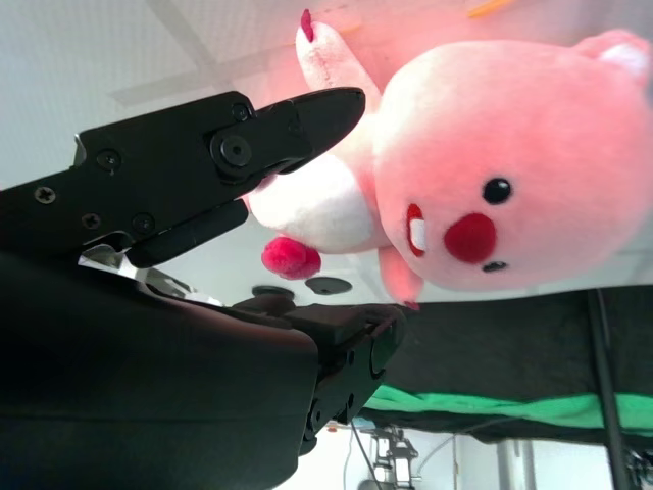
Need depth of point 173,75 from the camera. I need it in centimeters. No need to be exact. Roughly 21 centimeters.
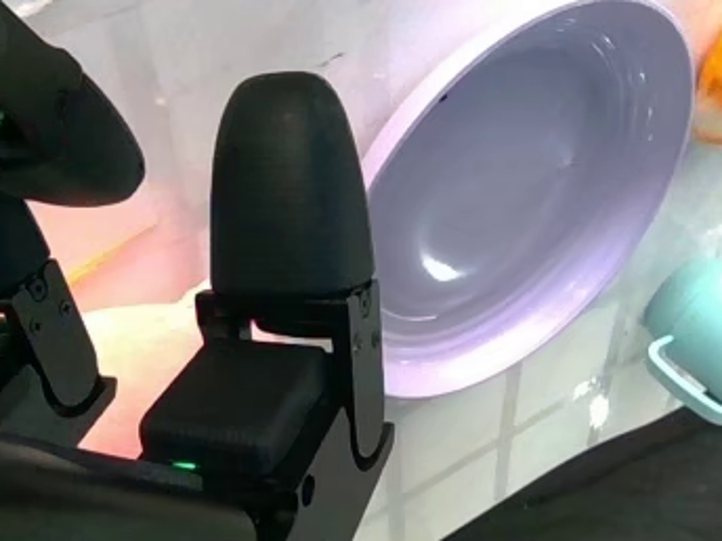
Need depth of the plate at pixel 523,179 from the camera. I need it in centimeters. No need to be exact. Roughly 40 centimeters.
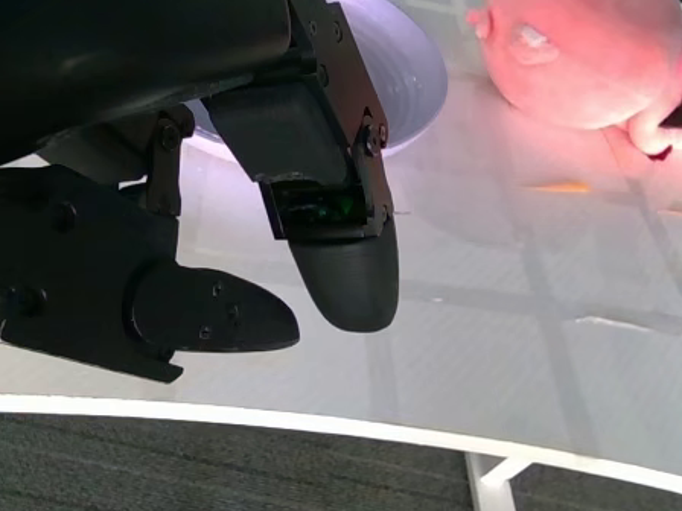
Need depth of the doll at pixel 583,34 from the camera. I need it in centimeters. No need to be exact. Roughly 34 centimeters.
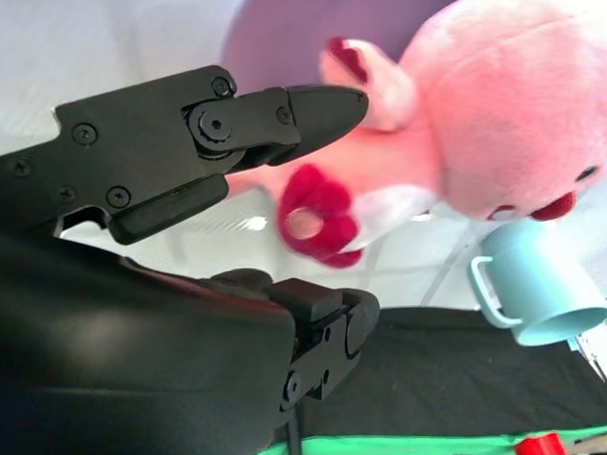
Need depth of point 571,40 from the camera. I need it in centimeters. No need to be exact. Roughly 13 centimeters.
